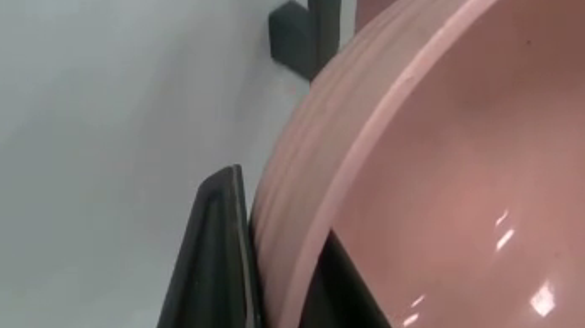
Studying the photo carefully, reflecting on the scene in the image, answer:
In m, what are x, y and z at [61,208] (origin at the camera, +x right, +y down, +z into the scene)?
(-0.073, 0.014, 0.166)

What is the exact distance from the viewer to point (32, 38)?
0.13 metres

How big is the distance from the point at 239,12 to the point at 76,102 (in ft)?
0.19

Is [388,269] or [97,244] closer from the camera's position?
[388,269]

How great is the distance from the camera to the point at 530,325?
0.16 metres

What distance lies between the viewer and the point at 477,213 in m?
0.16

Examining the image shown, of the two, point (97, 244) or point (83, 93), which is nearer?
point (83, 93)

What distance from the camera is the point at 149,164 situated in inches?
7.31

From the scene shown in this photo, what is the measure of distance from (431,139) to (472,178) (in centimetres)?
1.9

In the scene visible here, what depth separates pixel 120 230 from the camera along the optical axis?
0.645ft

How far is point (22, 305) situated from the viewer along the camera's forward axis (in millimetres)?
181

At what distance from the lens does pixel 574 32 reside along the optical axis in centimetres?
13.6

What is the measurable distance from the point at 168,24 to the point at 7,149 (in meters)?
0.06

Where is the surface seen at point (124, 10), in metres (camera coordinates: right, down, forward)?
(-0.043, -0.039, 0.141)

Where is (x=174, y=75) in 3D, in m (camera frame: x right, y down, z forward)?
(-0.036, -0.027, 0.168)

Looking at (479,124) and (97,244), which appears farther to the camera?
(97,244)

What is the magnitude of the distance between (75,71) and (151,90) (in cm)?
2.9

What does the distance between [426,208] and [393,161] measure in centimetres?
2.0

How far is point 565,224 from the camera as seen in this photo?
16.1cm

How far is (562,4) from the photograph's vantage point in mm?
129

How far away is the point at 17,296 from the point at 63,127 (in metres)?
0.07
